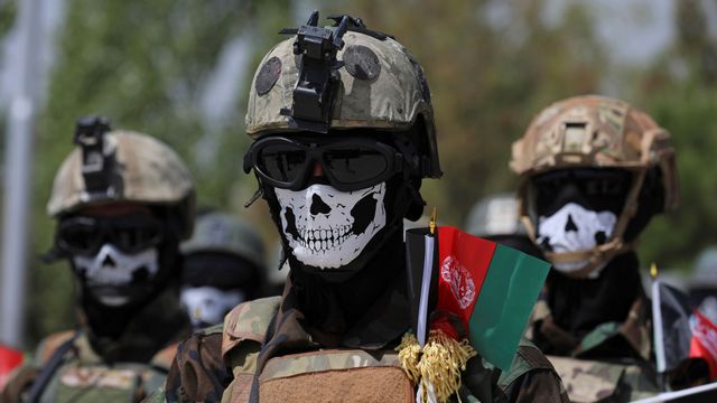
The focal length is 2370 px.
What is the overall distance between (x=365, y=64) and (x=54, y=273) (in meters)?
37.0

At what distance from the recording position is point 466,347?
6518mm

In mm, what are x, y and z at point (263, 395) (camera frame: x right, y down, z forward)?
(-258, 529, 6442)

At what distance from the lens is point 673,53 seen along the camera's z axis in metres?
50.1

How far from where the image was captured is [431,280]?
6552mm

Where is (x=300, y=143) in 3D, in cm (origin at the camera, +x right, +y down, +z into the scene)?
(-16, -16, 662)

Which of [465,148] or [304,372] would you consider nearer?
[304,372]

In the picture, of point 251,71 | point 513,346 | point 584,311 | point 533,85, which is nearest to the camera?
point 513,346

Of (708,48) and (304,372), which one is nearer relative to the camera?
(304,372)

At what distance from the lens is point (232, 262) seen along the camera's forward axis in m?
16.6

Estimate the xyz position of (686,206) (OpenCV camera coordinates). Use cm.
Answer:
(524, 8, 3782)

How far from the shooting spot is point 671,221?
37.4 metres

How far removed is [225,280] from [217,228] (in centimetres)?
105

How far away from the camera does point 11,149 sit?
22.6m

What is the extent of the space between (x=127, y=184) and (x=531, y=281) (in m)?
5.04

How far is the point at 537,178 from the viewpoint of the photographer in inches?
400

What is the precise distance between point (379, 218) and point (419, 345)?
18.7 inches

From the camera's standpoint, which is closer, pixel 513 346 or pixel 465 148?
pixel 513 346

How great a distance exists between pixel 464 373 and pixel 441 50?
108 ft

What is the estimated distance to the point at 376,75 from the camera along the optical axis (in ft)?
22.1

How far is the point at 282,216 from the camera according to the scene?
683cm

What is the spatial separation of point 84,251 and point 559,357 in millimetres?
2509

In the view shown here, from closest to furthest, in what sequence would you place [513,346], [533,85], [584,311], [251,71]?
[513,346] → [584,311] → [251,71] → [533,85]
